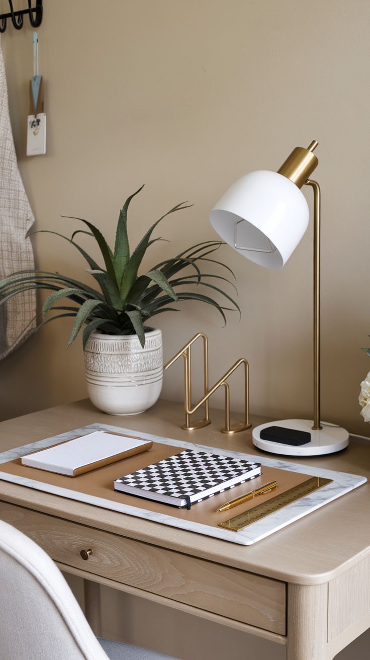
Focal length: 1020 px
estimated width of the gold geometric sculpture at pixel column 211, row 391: 16 centimeters
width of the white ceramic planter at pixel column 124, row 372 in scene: 13 centimeters
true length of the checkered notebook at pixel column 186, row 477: 20 centimeters
